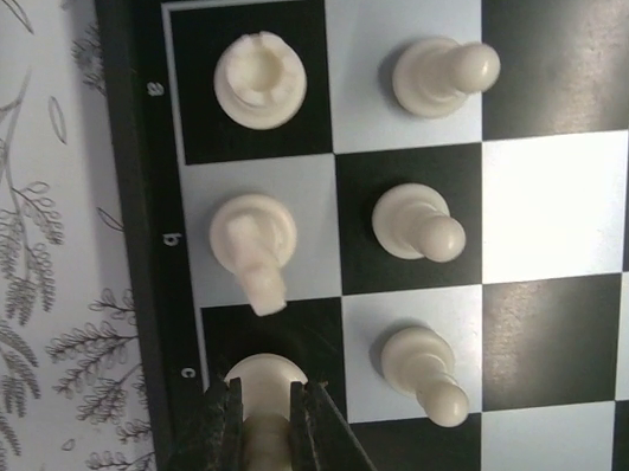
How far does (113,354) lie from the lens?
13.1cm

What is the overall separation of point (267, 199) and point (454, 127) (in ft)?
0.14

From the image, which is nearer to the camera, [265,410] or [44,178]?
[265,410]

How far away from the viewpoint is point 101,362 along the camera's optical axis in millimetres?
131

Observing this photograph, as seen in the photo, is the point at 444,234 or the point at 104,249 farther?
the point at 104,249

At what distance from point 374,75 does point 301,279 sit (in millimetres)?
46

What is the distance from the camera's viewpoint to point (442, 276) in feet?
0.39

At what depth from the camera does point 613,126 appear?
11.6cm

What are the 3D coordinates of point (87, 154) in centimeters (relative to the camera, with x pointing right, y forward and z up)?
(-5.6, 11.9, 2.0)

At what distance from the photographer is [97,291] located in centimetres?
12.7

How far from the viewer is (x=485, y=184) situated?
115 millimetres

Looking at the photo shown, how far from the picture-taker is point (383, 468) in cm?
12.7

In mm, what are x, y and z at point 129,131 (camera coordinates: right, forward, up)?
(-39, 104, 22)

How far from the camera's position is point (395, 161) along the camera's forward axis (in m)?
0.11

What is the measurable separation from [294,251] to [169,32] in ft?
0.17

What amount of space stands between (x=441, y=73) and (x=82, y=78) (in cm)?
8.1

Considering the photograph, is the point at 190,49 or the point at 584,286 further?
the point at 584,286

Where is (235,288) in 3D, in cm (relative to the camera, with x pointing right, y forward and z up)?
(-1.8, 11.4, -1.2)

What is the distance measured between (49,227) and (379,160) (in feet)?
0.27

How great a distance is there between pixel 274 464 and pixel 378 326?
4.4cm

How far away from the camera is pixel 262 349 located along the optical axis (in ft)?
0.38
